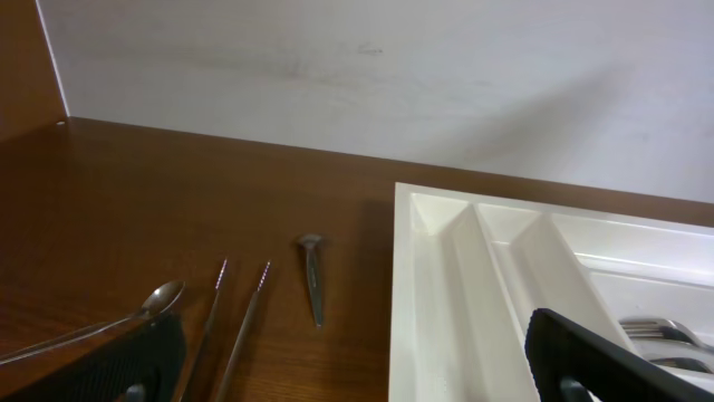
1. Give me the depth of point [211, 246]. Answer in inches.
14.6 inches
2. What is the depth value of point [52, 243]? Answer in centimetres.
34.8 centimetres
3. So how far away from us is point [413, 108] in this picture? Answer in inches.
22.8 inches
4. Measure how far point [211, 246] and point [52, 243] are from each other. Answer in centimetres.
14.8 centimetres
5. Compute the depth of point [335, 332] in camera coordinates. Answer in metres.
0.296 metres
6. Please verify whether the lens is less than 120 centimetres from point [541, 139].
Yes
